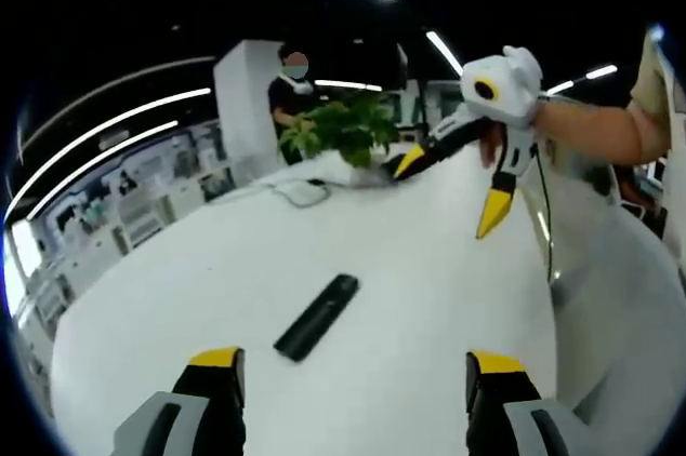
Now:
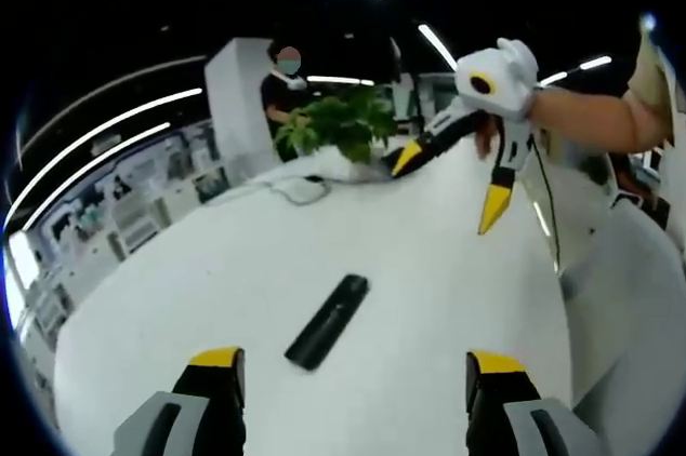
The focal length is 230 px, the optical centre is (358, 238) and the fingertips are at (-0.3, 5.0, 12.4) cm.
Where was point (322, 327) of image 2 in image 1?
[312, 321]
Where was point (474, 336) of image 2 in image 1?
[468, 337]
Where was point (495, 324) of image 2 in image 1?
[487, 327]
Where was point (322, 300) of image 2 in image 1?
[314, 297]
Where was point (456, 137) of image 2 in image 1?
[459, 143]
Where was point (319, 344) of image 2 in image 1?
[308, 336]
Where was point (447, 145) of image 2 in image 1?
[450, 150]
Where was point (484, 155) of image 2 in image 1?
[488, 163]
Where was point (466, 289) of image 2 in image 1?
[460, 291]
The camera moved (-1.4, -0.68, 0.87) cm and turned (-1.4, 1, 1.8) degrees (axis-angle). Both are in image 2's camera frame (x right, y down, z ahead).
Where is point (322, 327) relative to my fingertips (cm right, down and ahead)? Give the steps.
In image 1: (312, 321)
Lens distortion: too large to triangulate
Estimated depth ≈ 25.3 cm
Right of the camera ≈ -4.1 cm
Down from the camera ≈ 10.5 cm
From the fingertips = (right, down, depth) - fingertips = (-4.1, 10.5, 25.3) - (-0.3, 5.0, 12.4) = (-3.8, 5.5, 12.9) cm
Would closing now pinch that exact spot? no
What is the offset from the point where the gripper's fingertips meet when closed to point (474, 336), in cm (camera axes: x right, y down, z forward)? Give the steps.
In image 1: (468, 337)
Lens distortion: too large to triangulate
Estimated depth ≈ 21.7 cm
Right of the camera ≈ 13.1 cm
Down from the camera ≈ 11.1 cm
From the fingertips = (right, down, depth) - fingertips = (13.1, 11.1, 21.7) - (-0.3, 5.0, 12.4) = (13.4, 6.1, 9.3) cm
Would closing now pinch that exact spot? no
